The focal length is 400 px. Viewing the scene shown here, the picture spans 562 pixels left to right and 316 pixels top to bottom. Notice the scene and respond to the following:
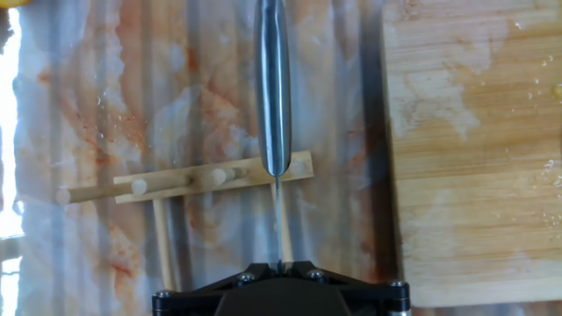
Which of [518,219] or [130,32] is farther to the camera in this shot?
[130,32]

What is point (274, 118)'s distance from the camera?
0.162 m

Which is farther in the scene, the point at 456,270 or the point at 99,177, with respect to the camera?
the point at 99,177

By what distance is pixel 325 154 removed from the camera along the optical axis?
32.4cm

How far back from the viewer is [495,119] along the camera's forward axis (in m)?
0.299

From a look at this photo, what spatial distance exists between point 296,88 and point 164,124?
114mm

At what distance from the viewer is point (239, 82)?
0.329 m

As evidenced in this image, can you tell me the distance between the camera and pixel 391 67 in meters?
0.304

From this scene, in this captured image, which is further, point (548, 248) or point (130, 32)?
point (130, 32)

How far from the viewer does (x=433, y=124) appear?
0.990 feet

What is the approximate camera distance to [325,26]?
0.326m

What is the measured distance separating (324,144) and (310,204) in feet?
0.165

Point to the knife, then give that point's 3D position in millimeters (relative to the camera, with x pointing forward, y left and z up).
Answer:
[273, 88], at (161, 4, 31)

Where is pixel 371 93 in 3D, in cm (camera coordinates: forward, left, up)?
(32.2, -7.0, 5.7)

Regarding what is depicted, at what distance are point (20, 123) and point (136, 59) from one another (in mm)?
115

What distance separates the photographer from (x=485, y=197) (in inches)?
11.74

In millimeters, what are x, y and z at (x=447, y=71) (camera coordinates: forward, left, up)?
(302, -123, 70)

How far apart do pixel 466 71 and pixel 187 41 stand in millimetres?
223
